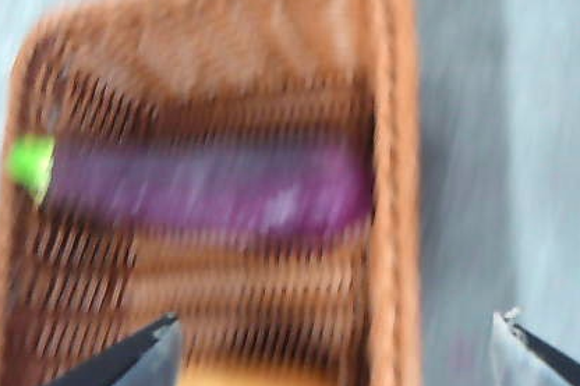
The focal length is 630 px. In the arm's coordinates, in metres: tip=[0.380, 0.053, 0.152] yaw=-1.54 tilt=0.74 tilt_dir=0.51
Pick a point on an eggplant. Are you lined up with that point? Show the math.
Eggplant: pixel (264, 191)
Spot straight below the gripper: (474, 358)
Gap right in the picture ≈ -0.055 m
Gap up in the picture ≈ 0.054 m
Picture right, in the arm's axes = (cos(yaw), sin(yaw)) = (cos(-1.54), sin(-1.54)) = (0.031, -1.000)
Picture up, in the arm's axes = (-sin(yaw), cos(yaw)) = (1.000, 0.031)
Move = gap right × picture right + gap up × picture up = -0.055 × (0.031, -1.000) + 0.054 × (1.000, 0.031) = (0.052, 0.057) m
Goal = tip + move = (0.380, 0.053) + (0.052, 0.057) = (0.432, 0.110) m
Distance to move = √(0.052² + 0.057²) = 0.077 m
Lined up (within 0.02 m)? 0.077 ≥ 0.02, so no
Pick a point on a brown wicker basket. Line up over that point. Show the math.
Brown wicker basket: pixel (286, 43)
Spot straight below the gripper: (474, 358)
Gap right in the picture ≈ -0.066 m
Gap up in the picture ≈ 0.131 m
Picture right, in the arm's axes = (cos(yaw), sin(yaw)) = (cos(-1.54), sin(-1.54)) = (0.031, -1.000)
Picture up, in the arm's axes = (-sin(yaw), cos(yaw)) = (1.000, 0.031)
Move = gap right × picture right + gap up × picture up = -0.066 × (0.031, -1.000) + 0.131 × (1.000, 0.031) = (0.129, 0.070) m
Goal = tip + move = (0.380, 0.053) + (0.129, 0.070) = (0.509, 0.123) m
Distance to move = √(0.129² + 0.070²) = 0.147 m
Lined up before the move (within 0.02 m)? 0.147 ≥ 0.02, so no
